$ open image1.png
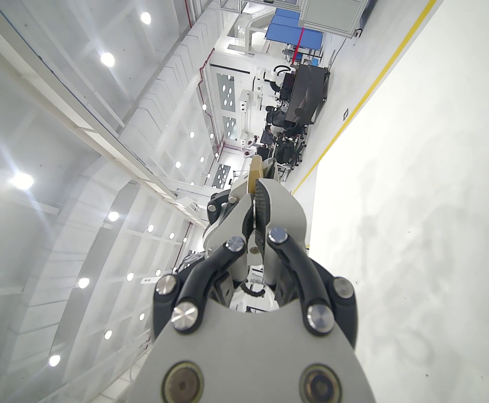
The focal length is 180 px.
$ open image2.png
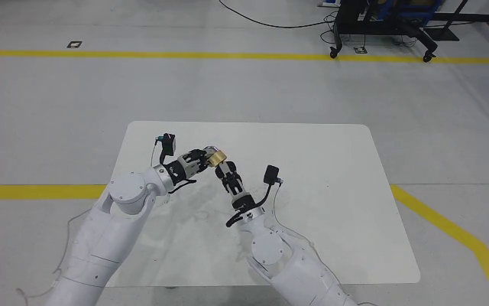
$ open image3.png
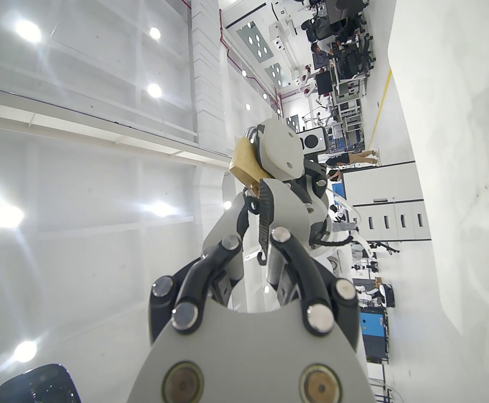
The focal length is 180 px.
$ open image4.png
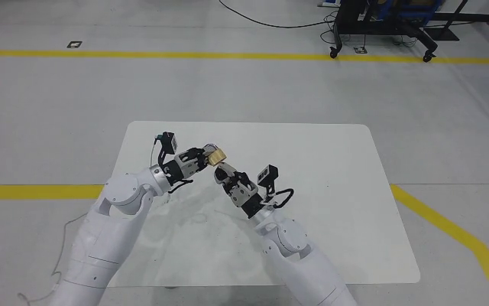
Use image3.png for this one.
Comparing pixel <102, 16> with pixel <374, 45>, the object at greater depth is pixel <102, 16>.
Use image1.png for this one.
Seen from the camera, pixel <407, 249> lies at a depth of 7.7 inches.
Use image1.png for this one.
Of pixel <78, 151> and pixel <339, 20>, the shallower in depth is pixel <339, 20>.
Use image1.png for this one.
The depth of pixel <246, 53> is 237.4 inches.
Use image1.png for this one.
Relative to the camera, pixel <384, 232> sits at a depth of 9.5 inches.
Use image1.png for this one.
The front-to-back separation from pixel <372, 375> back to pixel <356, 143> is 7.2 inches.
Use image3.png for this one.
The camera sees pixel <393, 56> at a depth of 14.8 inches.
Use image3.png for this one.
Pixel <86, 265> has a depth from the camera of 118.0 inches.
